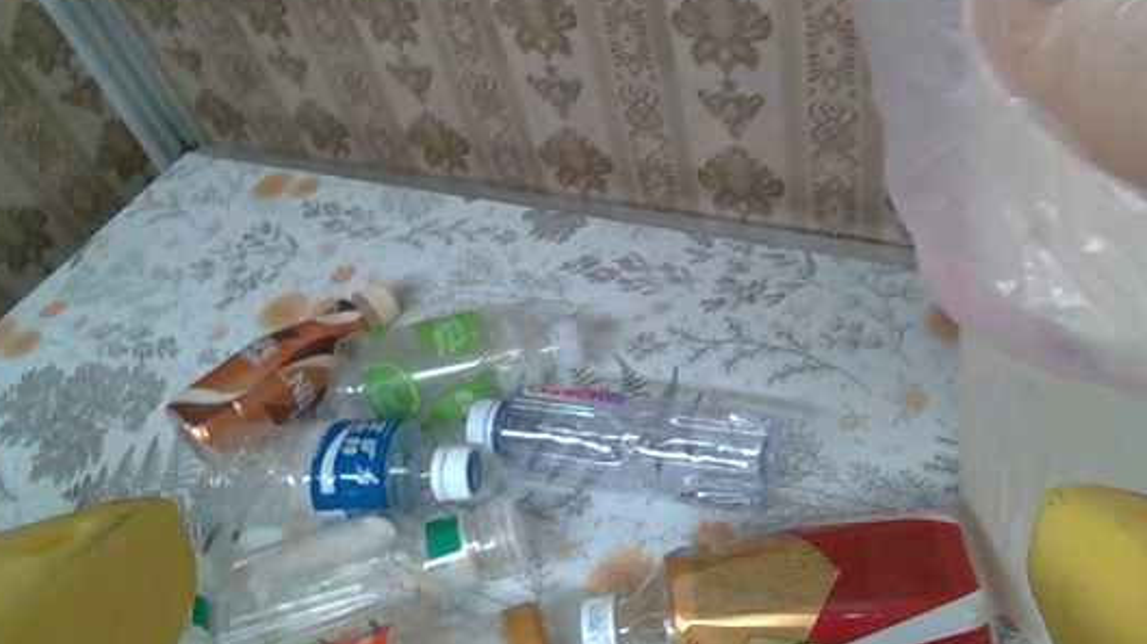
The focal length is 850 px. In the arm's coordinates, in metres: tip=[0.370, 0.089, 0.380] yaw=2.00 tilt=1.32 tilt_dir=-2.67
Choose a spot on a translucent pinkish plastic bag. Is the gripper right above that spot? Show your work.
Translucent pinkish plastic bag: pixel (1078, 53)
Where the gripper would land: below the image
Error right in the image ~ 0.177 m
Error up in the image ~ 0.253 m
Image right, in the arm's axes = (cos(yaw), sin(yaw)) = (cos(2.00), sin(2.00)) = (-0.416, 0.909)
Image up, in the arm's axes = (-sin(yaw), cos(yaw)) = (-0.909, -0.416)
Move = error right * image right + error up * image up = 0.177 * (-0.416, 0.909) + 0.253 * (-0.909, -0.416) = (-0.304, 0.056) m
Goal = tip + move = (0.370, 0.089) + (-0.304, 0.056) = (0.066, 0.145) m
Length of the move = sqrt((-0.304)**2 + 0.056**2) = 0.309 m
Lined up (within 0.02 m)? 0.309 >= 0.02, so no
